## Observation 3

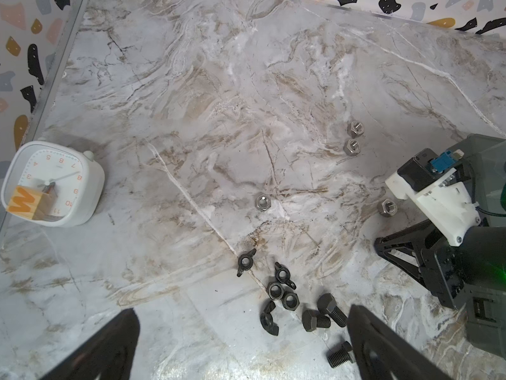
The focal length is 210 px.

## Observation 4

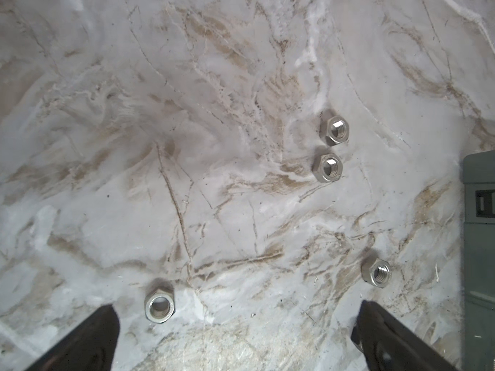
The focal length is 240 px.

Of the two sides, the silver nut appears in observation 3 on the right.
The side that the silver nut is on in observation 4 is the right.
